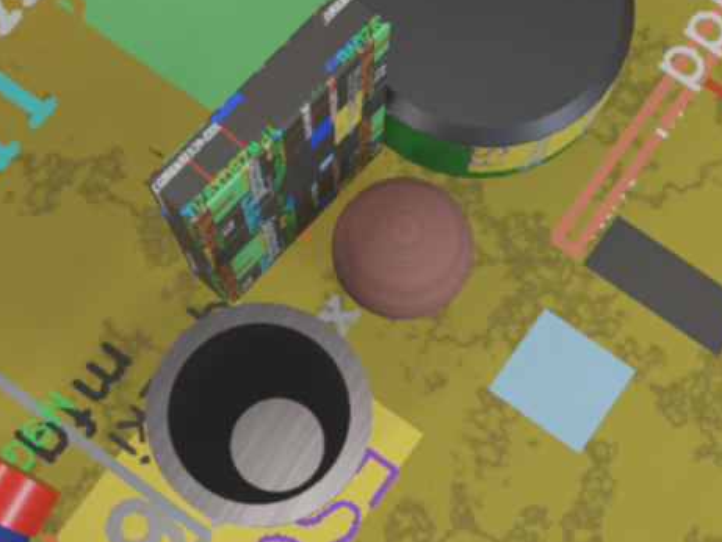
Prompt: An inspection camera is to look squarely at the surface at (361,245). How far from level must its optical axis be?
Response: 52 deg.

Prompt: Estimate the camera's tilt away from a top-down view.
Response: 14 deg.

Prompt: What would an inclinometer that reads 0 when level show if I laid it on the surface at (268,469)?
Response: 0 deg.

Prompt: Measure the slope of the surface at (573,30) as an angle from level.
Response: 0 deg.

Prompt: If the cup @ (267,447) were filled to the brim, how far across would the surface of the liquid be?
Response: 0.042m.

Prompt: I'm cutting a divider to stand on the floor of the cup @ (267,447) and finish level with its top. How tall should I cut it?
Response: 0.067m.

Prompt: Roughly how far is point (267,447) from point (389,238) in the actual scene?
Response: 0.071m.

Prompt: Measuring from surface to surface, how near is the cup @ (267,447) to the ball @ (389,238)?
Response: 0.022m.

